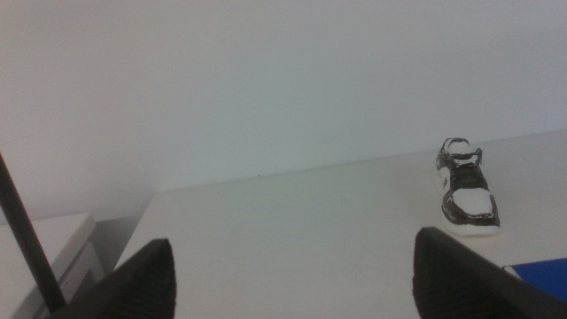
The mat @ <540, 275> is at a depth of 37 centimeters.
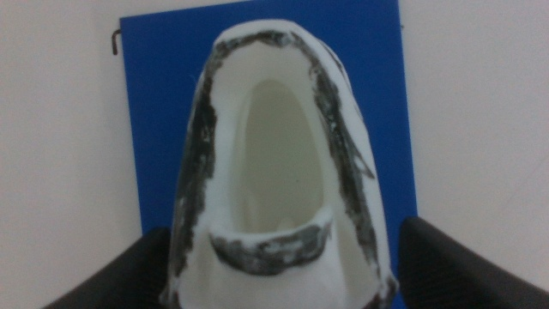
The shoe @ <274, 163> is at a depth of 12 centimeters.
